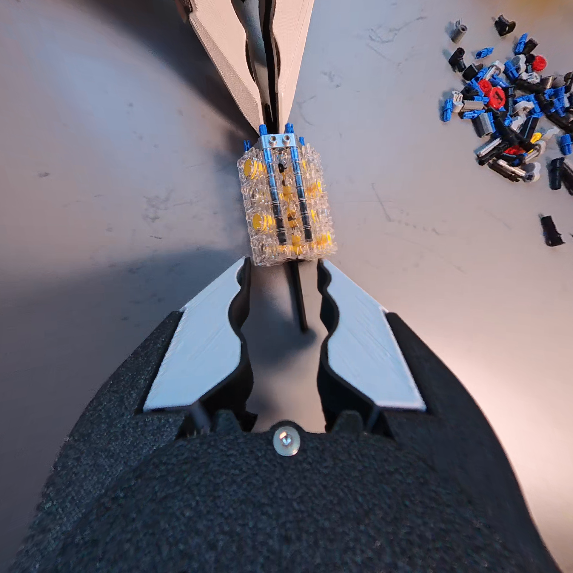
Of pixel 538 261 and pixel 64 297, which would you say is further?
pixel 538 261

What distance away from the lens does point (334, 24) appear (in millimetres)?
185

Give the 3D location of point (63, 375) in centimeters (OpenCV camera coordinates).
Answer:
(-12.4, 5.0, 13.4)

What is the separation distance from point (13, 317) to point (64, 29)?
18.7 centimetres

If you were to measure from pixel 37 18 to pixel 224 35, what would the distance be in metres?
0.142

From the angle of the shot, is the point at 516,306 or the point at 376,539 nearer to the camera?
the point at 376,539

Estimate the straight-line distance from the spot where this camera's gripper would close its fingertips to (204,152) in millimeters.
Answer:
93

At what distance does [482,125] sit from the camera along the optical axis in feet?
0.611

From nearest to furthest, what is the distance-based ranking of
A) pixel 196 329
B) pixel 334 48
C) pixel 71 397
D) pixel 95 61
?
pixel 196 329
pixel 71 397
pixel 95 61
pixel 334 48

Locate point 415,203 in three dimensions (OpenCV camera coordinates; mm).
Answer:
(95, -61, 176)

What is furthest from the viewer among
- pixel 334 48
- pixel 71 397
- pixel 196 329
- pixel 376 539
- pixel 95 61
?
pixel 334 48

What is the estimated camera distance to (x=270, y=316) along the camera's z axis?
6.04 inches

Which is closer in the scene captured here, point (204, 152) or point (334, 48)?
point (204, 152)

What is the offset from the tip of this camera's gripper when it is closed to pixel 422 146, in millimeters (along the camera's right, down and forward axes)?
(103, -92, 30)

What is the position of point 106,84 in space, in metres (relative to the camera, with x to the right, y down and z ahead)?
(-0.117, -0.132, 0.157)

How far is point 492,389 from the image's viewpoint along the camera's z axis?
6.55 inches

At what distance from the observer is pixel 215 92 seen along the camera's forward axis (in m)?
0.166

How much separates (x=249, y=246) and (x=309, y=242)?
4.1cm

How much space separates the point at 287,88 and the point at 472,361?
0.214 metres

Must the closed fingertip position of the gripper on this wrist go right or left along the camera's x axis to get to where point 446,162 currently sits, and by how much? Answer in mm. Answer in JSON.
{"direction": "right", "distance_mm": 122}

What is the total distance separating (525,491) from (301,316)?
19.0 centimetres

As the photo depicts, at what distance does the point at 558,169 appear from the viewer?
7.46 inches

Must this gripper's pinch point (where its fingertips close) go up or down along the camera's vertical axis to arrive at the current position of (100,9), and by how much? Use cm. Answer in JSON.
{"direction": "up", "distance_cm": 17.2}

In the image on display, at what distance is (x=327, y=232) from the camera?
14.7 cm

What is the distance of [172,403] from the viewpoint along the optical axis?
0.206 feet

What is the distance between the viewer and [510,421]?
16.5cm

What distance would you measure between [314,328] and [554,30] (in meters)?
0.343
